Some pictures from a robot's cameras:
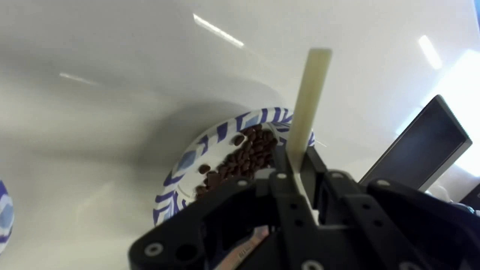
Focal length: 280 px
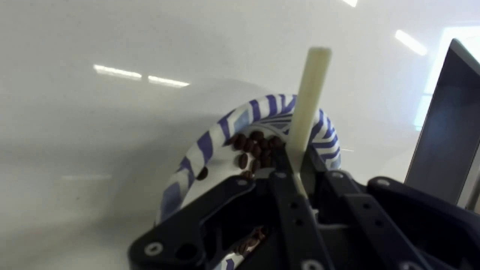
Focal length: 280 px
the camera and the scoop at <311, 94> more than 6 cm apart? yes
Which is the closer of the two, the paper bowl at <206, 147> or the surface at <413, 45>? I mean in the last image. That would be the paper bowl at <206, 147>.
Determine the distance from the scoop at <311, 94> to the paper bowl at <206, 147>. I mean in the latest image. Looks like 6 cm.
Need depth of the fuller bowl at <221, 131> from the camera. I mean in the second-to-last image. Approximately 19 cm.
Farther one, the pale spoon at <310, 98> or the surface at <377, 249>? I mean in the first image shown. The pale spoon at <310, 98>.
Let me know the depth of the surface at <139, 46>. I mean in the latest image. Looks like 13 cm.
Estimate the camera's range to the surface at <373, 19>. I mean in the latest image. I'd estimate 25 cm.
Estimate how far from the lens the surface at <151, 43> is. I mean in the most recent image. 13 cm, roughly.
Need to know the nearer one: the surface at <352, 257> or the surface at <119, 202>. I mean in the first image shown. It looks like the surface at <352, 257> is nearer.
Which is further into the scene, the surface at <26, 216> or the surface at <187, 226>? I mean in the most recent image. It's the surface at <26, 216>.
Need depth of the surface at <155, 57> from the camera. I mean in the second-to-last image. Roughly 16 cm.
